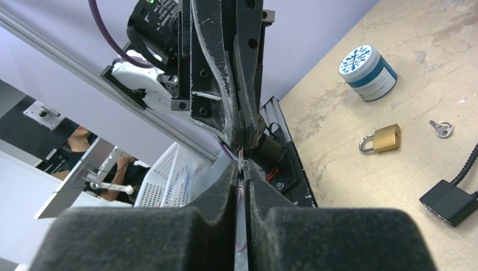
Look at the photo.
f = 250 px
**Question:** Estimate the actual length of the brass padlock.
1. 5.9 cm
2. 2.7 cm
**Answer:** 1

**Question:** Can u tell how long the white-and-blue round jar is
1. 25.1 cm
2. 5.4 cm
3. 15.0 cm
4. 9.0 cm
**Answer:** 4

